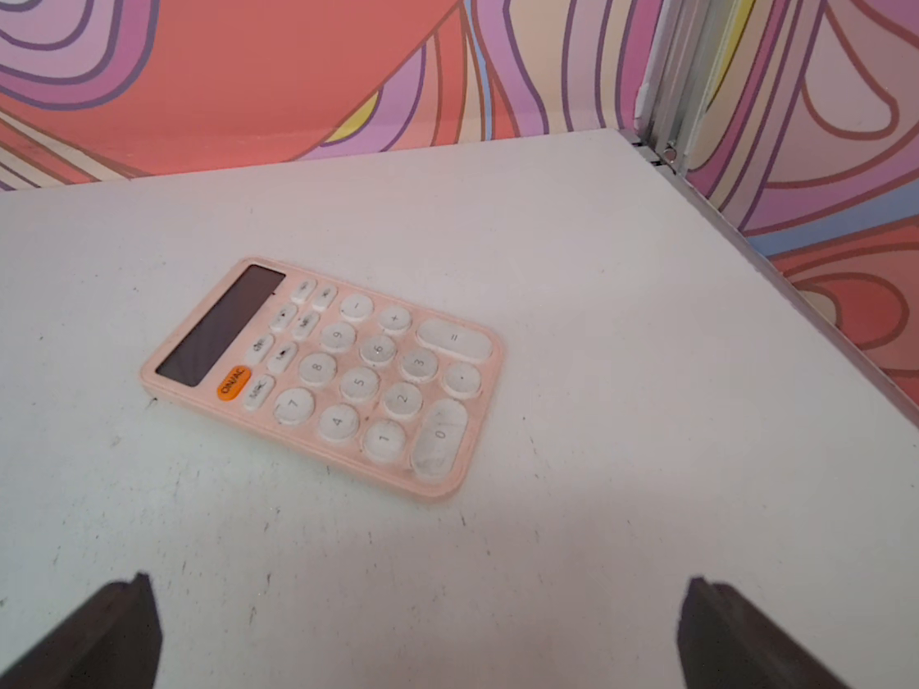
- What lateral offset separates the pale pink calculator near 342,370 from the gripper's fingertips? [centimeters]
- Roughly 3.8 cm to the left.
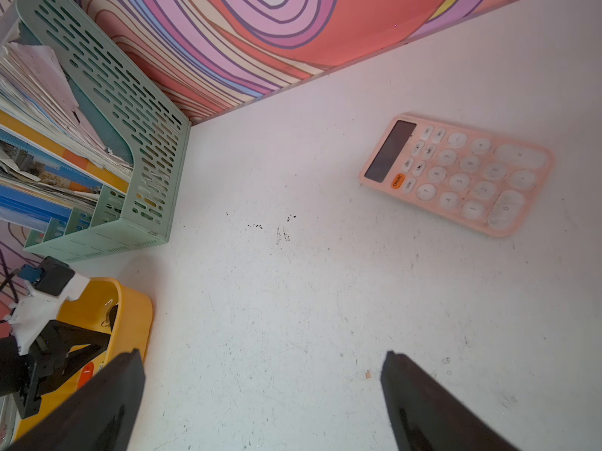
- What lateral offset separates the calculator near 470,174 from the gripper's fingertips? [centimeters]
- Roughly 19.1 cm to the right.
